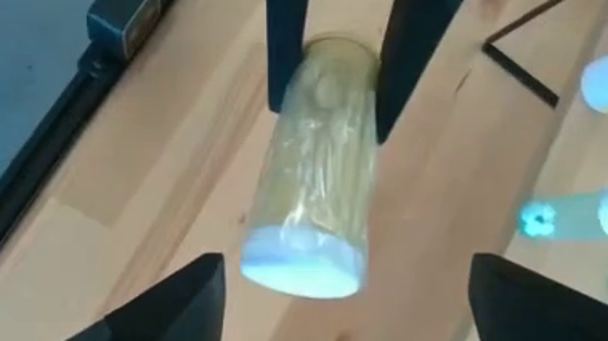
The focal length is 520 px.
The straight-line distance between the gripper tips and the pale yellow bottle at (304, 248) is 1.3 cm.
